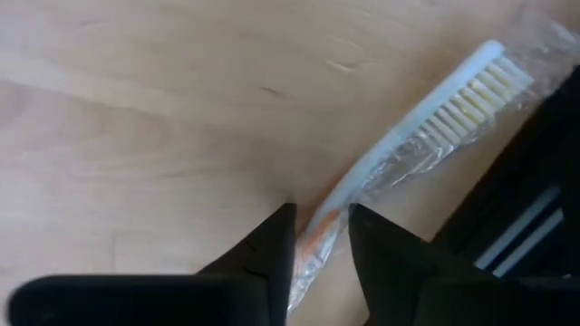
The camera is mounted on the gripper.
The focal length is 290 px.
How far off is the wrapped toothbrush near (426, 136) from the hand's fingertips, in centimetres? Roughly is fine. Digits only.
5
